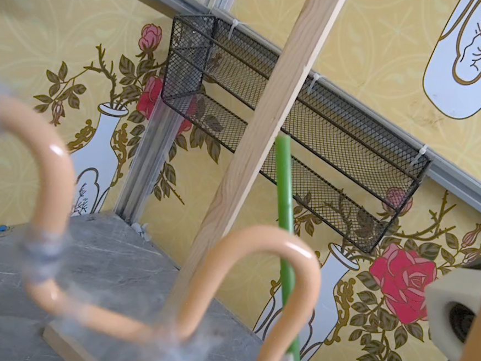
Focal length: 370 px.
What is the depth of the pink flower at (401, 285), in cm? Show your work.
Physical size ≈ 10.0 cm
Edges: (390, 308), (418, 254)
Apparent size = √((418 - 390)² + (308 - 254)²) = 61 px
Distance from the camera = focal length × physical size / apparent size = 370 × 10.0 / 61 = 60.7 cm
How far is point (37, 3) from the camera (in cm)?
44.4
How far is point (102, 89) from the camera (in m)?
0.590
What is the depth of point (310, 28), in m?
0.275
